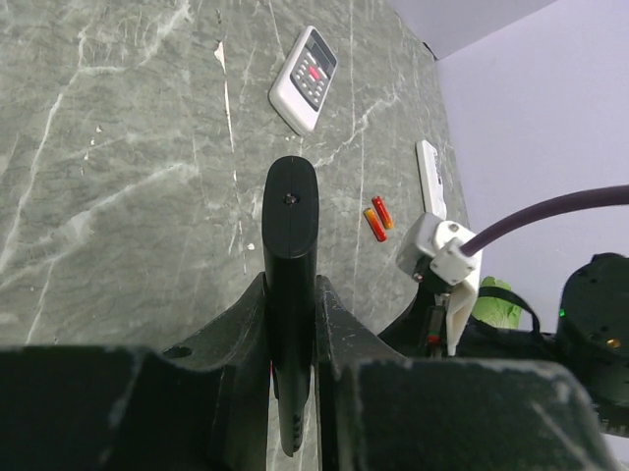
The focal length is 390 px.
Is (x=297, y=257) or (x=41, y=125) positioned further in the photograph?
(x=41, y=125)

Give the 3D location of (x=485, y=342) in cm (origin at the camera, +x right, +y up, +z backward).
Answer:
(11.3, -6.9, -25.2)

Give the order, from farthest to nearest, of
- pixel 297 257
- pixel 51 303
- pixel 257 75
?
pixel 257 75, pixel 51 303, pixel 297 257

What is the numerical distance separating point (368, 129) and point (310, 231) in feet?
1.432

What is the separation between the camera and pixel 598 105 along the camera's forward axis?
67.8 cm

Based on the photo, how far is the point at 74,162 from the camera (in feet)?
0.684

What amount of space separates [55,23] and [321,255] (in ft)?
0.836

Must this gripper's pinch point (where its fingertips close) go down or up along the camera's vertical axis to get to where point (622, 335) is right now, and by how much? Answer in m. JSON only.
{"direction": "down", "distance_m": 0.026}

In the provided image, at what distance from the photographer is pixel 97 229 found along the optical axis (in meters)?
0.211

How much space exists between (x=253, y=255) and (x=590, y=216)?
0.660 metres

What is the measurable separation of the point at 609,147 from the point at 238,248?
70.6 centimetres

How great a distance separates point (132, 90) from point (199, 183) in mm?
71

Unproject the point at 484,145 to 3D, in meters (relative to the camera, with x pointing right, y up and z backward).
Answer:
(0.355, 0.192, -0.795)

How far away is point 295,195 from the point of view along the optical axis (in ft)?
0.327

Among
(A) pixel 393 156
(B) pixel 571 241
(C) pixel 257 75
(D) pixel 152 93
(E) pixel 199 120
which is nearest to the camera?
(D) pixel 152 93

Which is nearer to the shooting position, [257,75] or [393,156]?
[257,75]

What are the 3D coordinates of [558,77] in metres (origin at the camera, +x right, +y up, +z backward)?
(0.464, 0.305, -0.719)

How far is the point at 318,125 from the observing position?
0.409 m

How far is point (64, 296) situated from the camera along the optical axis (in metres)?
0.191

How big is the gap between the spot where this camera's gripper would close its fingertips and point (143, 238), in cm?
12.7

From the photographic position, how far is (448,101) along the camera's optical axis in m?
0.847

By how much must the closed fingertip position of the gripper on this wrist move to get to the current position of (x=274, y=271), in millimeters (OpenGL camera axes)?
(-4, 10, 55)

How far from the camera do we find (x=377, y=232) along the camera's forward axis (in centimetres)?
44.7

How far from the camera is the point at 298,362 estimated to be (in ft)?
0.406

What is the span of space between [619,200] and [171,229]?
229mm

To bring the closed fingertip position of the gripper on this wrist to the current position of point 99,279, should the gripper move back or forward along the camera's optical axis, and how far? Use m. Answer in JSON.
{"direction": "forward", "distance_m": 0.057}

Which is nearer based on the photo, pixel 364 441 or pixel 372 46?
pixel 364 441
